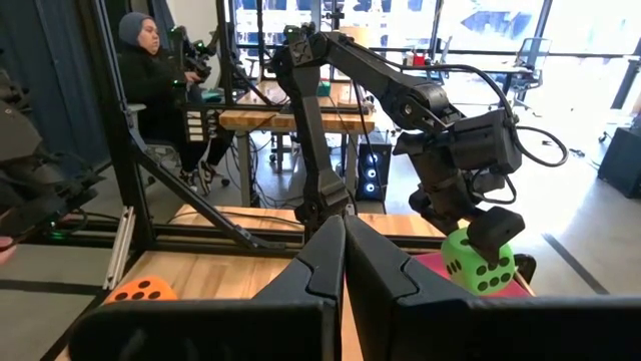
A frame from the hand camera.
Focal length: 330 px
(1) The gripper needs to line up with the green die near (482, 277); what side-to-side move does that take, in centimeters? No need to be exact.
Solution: 20 cm to the right, roughly.
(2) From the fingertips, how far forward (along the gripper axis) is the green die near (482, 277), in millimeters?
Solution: Roughly 257 mm ahead of the tips.
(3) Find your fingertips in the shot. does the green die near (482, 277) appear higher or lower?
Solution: In the shot, the green die near (482, 277) appears lower than the fingertips.
